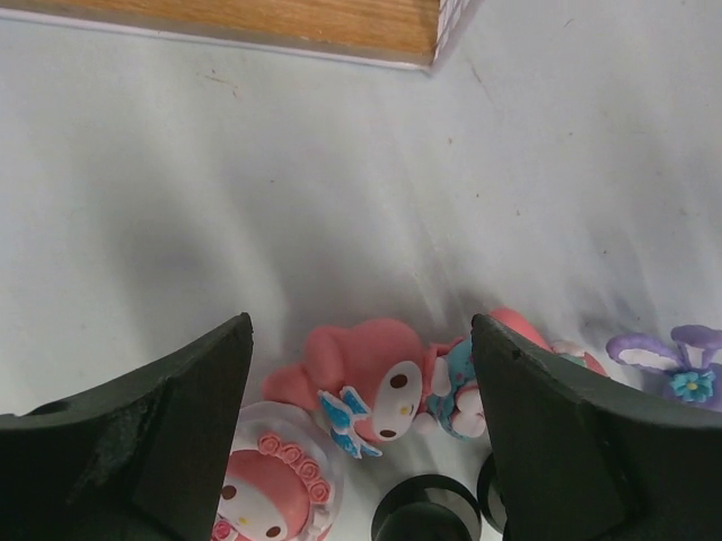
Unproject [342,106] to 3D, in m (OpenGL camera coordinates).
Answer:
(-0.009, 0.065, -0.170)

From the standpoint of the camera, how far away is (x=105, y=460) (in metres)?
0.066

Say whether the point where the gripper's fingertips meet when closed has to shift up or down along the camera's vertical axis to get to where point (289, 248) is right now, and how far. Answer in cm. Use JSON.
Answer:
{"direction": "up", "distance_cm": 2.8}

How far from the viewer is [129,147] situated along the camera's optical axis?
0.163 m

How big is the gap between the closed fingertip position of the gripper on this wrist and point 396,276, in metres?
0.035

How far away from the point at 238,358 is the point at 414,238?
0.271ft

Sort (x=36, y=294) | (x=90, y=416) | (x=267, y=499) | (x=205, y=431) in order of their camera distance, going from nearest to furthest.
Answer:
(x=90, y=416)
(x=205, y=431)
(x=267, y=499)
(x=36, y=294)

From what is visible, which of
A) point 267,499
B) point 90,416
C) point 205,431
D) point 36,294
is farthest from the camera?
point 36,294

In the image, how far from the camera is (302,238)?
17.1 centimetres

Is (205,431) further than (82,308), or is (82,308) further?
(82,308)

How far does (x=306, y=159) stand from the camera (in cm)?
17.0

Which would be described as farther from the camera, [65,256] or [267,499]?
[65,256]

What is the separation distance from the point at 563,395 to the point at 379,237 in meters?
0.105

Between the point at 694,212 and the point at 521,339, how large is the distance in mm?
133

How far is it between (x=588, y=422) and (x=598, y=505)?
0.013 metres

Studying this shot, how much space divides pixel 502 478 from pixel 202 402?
0.263 ft

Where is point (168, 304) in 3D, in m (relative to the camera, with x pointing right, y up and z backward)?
(-0.075, -0.012, -0.167)

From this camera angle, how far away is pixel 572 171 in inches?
7.18

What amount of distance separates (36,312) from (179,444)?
0.111 metres

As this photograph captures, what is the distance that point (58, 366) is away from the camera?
0.538ft

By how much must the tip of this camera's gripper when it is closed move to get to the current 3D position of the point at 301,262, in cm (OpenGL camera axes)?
(-2.3, 2.2, -2.3)

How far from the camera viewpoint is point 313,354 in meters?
0.148

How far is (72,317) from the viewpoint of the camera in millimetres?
164

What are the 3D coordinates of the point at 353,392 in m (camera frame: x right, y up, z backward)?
(-0.004, -0.037, -0.139)

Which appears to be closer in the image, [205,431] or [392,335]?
[205,431]

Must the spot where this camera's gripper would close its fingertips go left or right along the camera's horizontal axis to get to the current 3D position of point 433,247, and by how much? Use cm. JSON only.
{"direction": "right", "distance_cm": 3.0}

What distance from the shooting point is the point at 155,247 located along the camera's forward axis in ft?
0.543
